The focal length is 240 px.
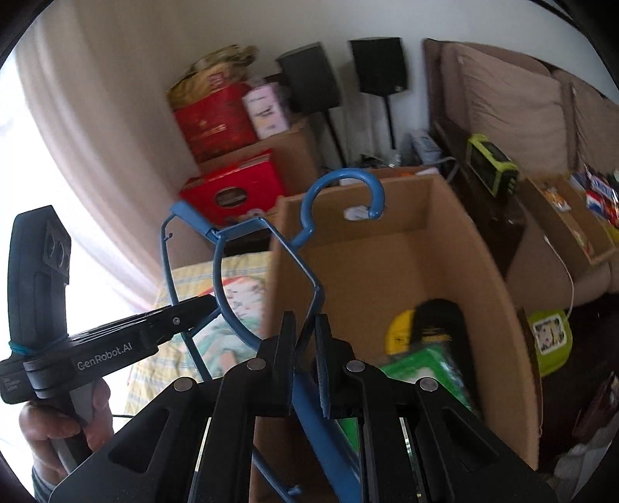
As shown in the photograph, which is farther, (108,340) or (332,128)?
(332,128)

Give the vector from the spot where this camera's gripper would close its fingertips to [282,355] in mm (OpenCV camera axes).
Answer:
(-9, 0, -46)

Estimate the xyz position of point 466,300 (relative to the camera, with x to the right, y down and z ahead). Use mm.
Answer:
(203, 55, 242)

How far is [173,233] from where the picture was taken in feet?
1.963

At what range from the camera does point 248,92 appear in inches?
22.74

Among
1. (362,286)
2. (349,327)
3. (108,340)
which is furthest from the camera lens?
(362,286)

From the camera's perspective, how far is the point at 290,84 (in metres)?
0.602

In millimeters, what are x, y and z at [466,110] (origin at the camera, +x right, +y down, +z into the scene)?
(573, -515, 571)

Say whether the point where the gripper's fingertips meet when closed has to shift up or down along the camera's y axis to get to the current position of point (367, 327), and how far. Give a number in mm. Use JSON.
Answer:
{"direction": "down", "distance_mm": 57}

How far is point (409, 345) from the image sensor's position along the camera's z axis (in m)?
0.259

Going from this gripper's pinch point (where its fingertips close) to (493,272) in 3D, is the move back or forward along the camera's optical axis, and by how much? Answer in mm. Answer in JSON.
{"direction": "forward", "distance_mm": 50}

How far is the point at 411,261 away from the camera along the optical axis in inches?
13.42

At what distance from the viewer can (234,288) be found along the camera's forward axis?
41.6 centimetres

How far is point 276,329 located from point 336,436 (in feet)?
0.496

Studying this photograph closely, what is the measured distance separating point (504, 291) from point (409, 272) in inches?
6.73

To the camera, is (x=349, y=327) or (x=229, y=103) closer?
(x=349, y=327)

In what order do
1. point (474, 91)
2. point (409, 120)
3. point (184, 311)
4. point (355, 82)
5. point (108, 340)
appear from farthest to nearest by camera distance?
point (409, 120) > point (355, 82) > point (474, 91) > point (184, 311) > point (108, 340)

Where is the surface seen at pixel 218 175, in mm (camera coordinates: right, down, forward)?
(-251, -240, 648)

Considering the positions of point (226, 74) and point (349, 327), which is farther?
point (226, 74)

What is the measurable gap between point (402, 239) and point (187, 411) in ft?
1.263

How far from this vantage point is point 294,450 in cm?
20.4

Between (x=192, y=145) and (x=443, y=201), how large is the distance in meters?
0.731

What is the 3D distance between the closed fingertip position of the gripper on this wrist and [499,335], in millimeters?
192

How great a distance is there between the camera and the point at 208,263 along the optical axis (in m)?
0.491

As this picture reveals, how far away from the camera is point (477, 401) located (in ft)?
0.590

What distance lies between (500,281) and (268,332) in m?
0.232

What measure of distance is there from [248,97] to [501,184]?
0.701 m
